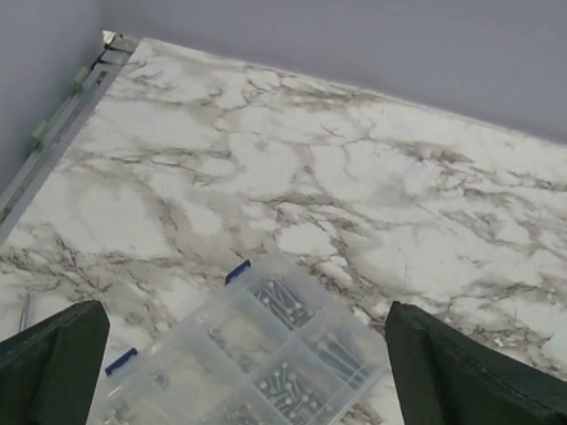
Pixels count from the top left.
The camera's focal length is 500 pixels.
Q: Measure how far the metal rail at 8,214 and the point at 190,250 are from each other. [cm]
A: 18.2
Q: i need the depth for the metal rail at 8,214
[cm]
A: 47.6
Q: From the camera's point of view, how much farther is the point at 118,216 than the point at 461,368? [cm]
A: 38.3
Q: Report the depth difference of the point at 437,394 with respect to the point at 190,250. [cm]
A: -36.0
